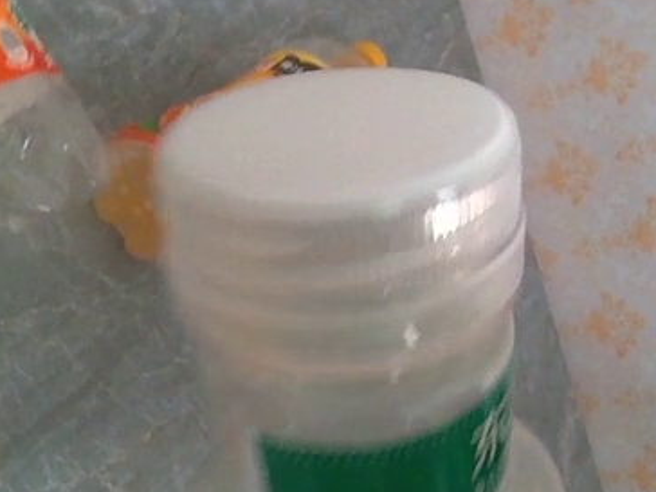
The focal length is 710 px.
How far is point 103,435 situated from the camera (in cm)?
29.8

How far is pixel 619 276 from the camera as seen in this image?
611 millimetres

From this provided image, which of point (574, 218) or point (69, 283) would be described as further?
point (574, 218)

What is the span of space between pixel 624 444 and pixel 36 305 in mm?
530

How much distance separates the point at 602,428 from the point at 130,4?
0.527 m

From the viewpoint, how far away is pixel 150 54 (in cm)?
36.2

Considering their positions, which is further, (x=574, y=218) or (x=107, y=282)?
(x=574, y=218)

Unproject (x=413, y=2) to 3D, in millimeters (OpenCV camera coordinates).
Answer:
(69, -195, 569)

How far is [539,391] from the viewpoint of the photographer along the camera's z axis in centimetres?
57.7

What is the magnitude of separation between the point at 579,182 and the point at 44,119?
0.497 m

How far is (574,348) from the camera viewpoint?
641mm

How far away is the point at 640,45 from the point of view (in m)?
0.579

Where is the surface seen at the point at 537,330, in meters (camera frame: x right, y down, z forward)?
(0.178, 0.072, 0.598)

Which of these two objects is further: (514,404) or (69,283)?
(514,404)

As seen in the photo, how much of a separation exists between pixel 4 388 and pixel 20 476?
0.034 m

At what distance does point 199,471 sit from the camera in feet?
1.073

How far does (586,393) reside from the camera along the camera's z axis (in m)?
0.638

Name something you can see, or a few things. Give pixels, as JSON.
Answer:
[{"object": "white-capped bottle", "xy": [341, 181]}]
